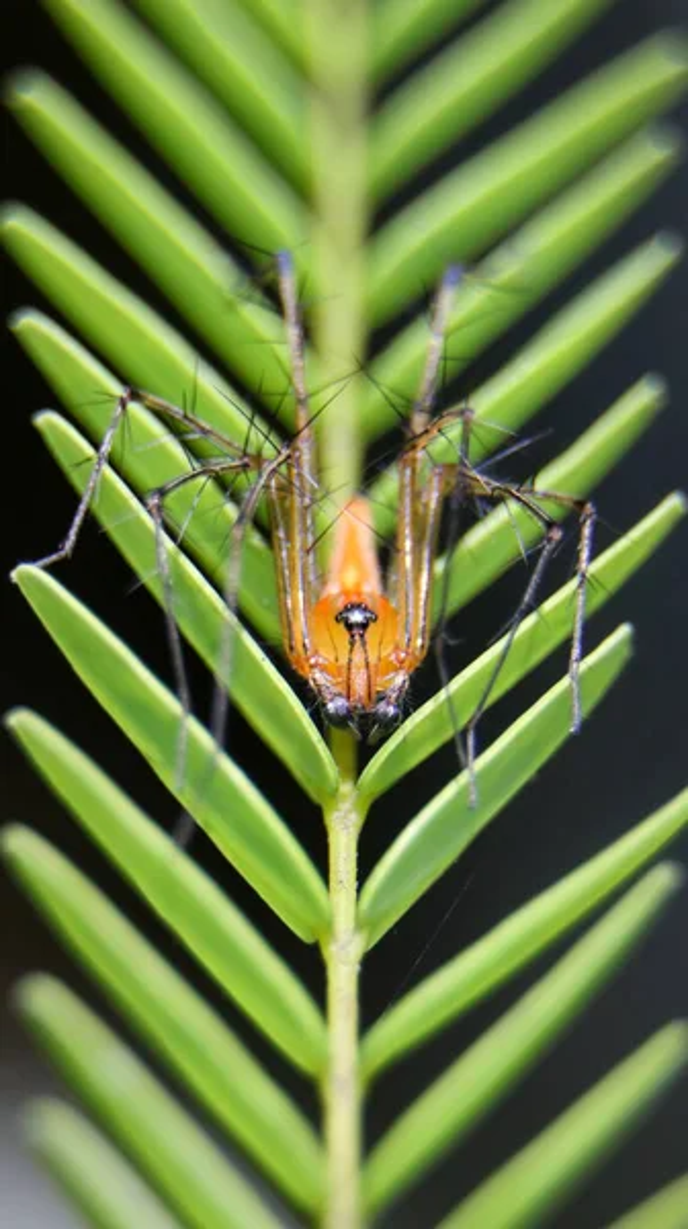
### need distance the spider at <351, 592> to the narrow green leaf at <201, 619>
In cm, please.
Close to 1.0 cm.

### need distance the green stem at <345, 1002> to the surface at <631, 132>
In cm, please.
Close to 2.1 cm.

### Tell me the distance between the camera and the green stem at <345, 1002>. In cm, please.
I'd say 3.4 cm.

